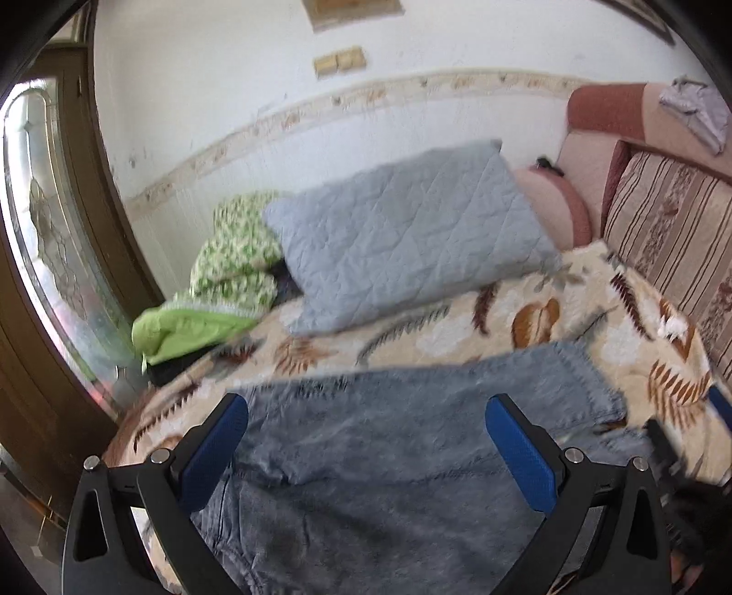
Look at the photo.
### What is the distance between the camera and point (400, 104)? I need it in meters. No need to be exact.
0.74 meters

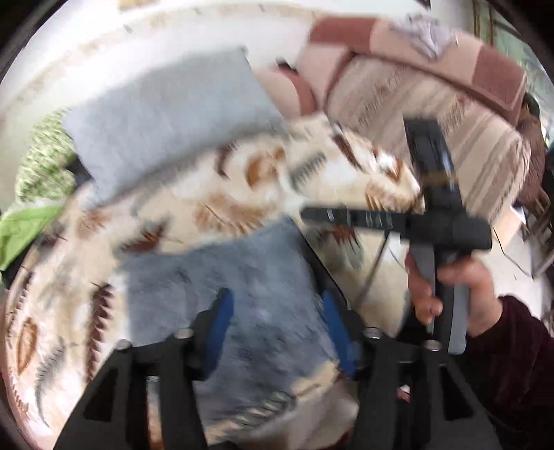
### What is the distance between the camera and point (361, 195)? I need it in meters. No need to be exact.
0.43 meters

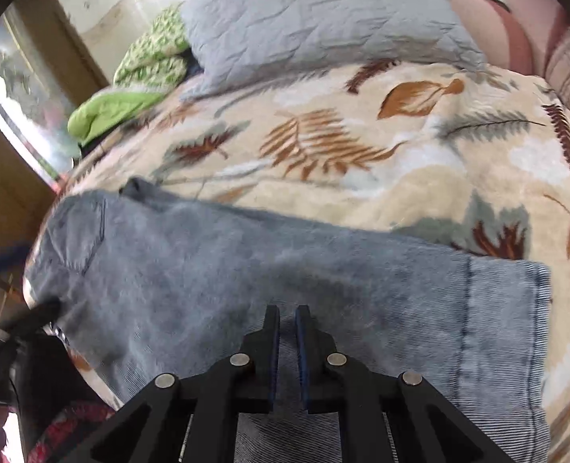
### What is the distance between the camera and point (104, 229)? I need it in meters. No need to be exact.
0.23 meters

